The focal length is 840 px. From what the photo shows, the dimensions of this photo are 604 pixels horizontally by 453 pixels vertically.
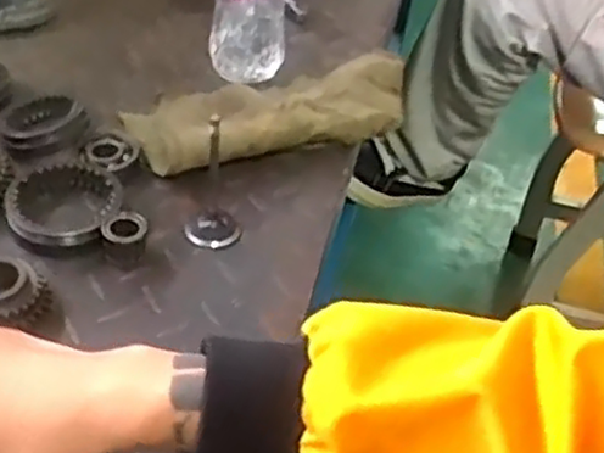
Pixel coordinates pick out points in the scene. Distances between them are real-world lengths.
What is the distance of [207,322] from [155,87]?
270mm

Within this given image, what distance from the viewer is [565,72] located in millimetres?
1120

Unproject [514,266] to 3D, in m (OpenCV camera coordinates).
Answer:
(0.386, 0.072, 1.663)

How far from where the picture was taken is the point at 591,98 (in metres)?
1.164

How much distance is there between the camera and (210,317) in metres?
0.518

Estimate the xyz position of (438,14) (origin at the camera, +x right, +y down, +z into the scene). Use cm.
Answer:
(16.5, -26.3, 107.6)

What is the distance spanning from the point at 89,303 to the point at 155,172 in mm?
133

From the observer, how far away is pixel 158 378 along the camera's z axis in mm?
377

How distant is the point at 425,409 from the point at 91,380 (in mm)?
145

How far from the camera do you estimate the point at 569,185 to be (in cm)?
173.7

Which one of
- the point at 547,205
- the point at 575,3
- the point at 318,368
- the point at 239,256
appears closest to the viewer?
the point at 318,368

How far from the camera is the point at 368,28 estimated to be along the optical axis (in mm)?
862

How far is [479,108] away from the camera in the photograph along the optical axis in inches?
47.01

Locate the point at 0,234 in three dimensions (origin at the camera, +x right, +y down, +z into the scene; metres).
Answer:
(-0.205, 0.006, 0.553)

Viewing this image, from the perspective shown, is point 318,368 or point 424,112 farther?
point 424,112

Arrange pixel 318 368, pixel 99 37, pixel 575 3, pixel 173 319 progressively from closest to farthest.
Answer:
pixel 318 368 → pixel 173 319 → pixel 99 37 → pixel 575 3

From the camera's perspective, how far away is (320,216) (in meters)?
0.624

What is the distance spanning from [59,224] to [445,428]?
13.01 inches

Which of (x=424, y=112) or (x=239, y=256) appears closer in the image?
(x=239, y=256)

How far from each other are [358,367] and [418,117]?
906 mm

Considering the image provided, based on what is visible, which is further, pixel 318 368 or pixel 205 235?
pixel 205 235

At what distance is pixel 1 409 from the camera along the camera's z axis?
368 millimetres

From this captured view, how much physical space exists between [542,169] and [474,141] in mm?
356
